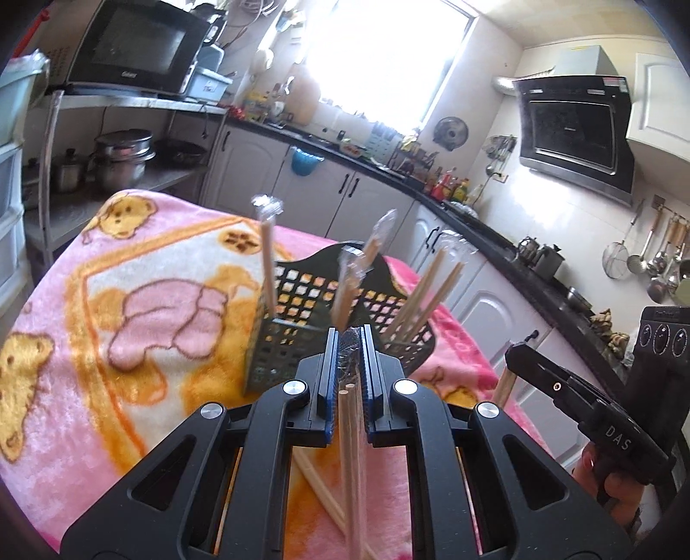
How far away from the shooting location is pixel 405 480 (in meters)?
0.21

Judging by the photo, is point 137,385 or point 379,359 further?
point 137,385

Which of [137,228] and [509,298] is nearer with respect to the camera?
[137,228]

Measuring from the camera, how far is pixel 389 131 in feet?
6.03

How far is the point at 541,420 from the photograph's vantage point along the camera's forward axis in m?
0.46

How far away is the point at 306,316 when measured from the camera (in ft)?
0.95

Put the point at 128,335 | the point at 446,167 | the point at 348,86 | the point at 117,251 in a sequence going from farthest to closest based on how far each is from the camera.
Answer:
the point at 446,167
the point at 348,86
the point at 117,251
the point at 128,335

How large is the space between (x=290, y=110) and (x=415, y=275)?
1.63m

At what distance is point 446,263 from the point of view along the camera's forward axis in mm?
279

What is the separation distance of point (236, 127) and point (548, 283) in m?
1.83

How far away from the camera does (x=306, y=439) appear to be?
0.212 feet

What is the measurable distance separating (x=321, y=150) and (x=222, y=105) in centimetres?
64.4

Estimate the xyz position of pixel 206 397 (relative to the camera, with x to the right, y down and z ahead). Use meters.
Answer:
(-0.133, 0.118, 0.213)

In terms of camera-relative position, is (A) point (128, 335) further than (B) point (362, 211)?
No

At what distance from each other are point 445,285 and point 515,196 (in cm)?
164.2

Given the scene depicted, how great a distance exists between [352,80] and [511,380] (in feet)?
7.38

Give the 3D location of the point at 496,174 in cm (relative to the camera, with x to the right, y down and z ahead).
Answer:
(113.5, -75.4, 165.4)

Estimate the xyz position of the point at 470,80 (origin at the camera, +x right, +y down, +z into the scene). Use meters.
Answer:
(1.076, -1.661, 1.628)

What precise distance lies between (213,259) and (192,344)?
18.6 centimetres

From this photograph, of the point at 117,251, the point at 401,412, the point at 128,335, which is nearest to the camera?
the point at 401,412

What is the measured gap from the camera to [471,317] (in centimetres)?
85.5

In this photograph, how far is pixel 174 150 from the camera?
1.02 metres

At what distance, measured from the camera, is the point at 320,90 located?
5.412ft
